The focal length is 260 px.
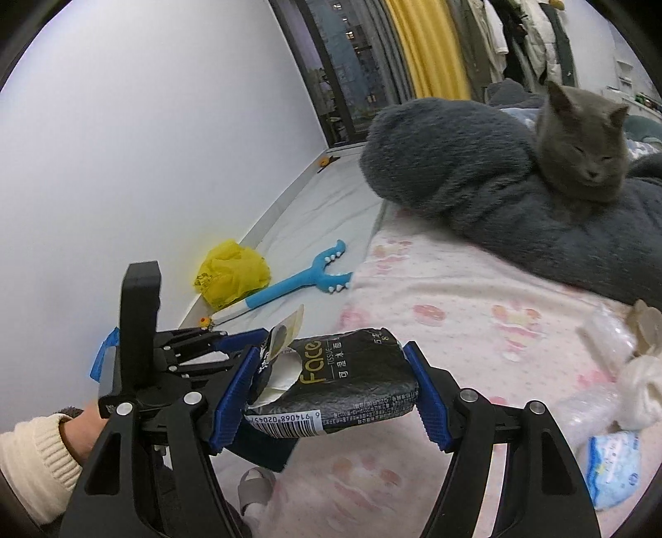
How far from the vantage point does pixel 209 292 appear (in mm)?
963

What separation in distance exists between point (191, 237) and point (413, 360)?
1.126 m

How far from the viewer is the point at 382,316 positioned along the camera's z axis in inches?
8.87

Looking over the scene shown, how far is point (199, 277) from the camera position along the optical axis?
0.965 m

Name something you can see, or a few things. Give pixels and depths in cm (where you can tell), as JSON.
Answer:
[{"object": "blue-and-white packet", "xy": [612, 464]}, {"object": "clear plastic bottle", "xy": [592, 410]}, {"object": "grey fluffy blanket", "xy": [447, 157], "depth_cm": 21.2}, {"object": "grey cat", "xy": [584, 153]}]

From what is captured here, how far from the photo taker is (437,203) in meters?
0.240

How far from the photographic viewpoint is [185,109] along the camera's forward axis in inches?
33.32

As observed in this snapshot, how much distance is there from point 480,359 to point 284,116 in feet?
6.267

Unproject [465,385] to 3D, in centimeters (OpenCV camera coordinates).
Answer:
(9.5, 7.5, 15.0)

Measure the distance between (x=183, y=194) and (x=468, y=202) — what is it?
109.6 centimetres

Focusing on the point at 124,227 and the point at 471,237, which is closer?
the point at 471,237

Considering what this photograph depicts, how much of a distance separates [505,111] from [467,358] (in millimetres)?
282

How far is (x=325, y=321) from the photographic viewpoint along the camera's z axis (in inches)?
32.65

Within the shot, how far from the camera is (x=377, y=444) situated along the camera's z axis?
0.143 m

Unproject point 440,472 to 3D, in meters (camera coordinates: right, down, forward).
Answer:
(0.068, 0.120, 0.112)

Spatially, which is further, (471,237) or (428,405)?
(471,237)

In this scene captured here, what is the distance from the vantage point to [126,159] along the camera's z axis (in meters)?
0.656

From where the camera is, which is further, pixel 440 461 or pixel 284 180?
pixel 284 180
